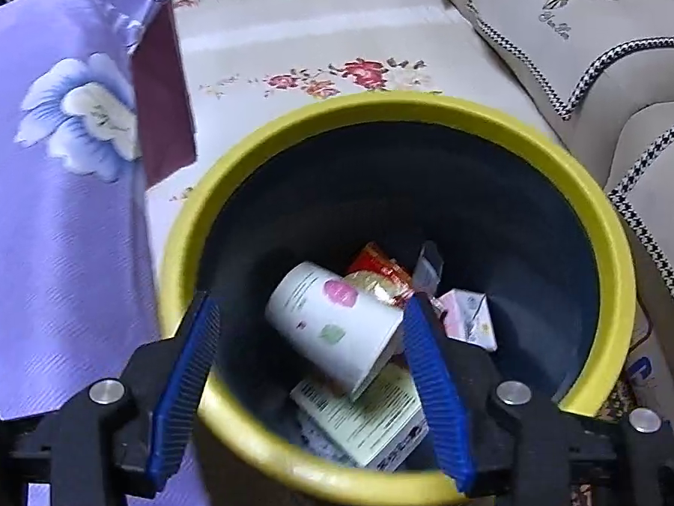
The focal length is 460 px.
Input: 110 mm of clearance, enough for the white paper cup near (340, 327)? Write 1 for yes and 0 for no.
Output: 1
